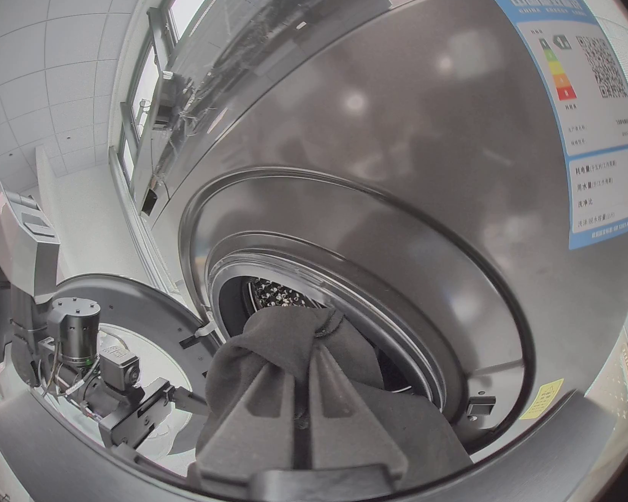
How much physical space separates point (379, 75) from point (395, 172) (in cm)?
4.1

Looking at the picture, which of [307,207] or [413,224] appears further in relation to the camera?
[307,207]

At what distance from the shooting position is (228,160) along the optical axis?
122 millimetres

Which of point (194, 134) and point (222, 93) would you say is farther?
point (194, 134)

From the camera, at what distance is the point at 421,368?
120mm

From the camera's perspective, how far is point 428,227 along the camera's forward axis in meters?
0.082

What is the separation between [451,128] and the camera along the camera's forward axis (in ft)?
0.190

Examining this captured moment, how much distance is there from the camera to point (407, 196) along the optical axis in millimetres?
79

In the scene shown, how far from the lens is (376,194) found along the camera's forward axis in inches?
3.40

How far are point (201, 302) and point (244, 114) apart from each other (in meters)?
0.328

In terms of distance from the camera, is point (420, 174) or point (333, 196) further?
point (333, 196)

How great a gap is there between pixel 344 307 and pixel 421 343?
5.8 cm

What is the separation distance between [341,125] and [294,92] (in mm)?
31

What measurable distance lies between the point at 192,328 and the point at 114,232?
11.760 feet

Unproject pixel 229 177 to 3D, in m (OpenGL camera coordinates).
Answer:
(-0.063, 0.054, -0.132)

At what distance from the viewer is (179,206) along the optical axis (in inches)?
7.65

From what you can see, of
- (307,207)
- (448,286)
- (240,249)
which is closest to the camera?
(448,286)

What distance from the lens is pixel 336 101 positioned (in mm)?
73

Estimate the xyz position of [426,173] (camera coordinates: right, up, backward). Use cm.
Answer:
(4.6, 3.0, -7.1)

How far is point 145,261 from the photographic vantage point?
261.0 centimetres

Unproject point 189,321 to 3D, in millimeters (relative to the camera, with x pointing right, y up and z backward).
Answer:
(-216, -129, -300)

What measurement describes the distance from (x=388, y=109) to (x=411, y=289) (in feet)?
0.299

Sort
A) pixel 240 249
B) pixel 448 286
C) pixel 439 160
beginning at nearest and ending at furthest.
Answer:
pixel 439 160 < pixel 448 286 < pixel 240 249
